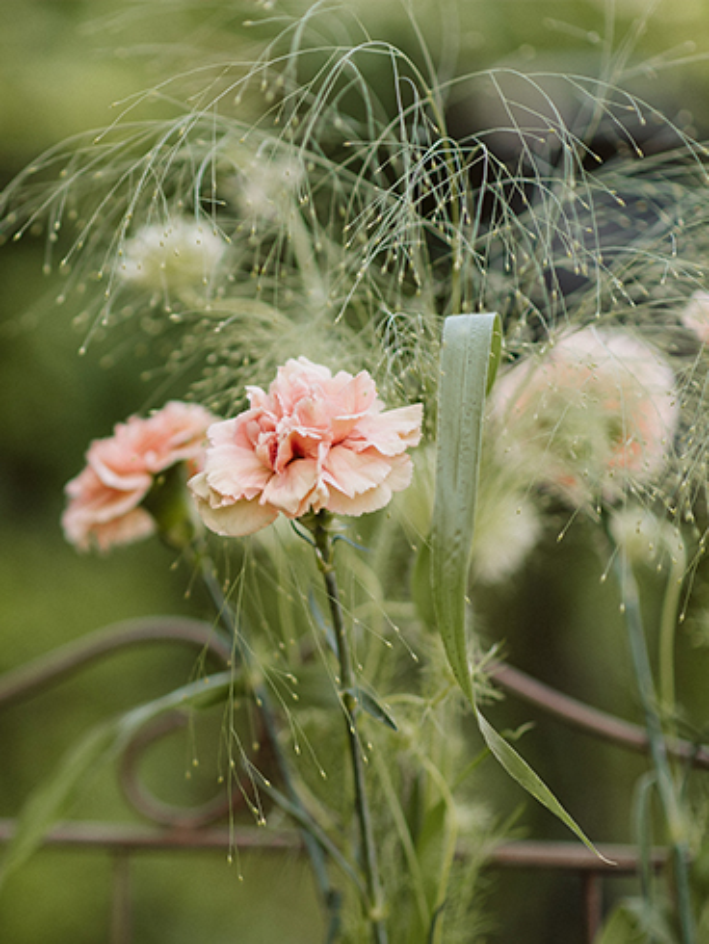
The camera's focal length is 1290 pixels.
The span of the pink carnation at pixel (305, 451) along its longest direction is 6.4 cm.
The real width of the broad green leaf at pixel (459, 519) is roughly 1.1 cm.
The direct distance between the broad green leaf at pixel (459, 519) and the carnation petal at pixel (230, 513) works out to 6.0 cm.
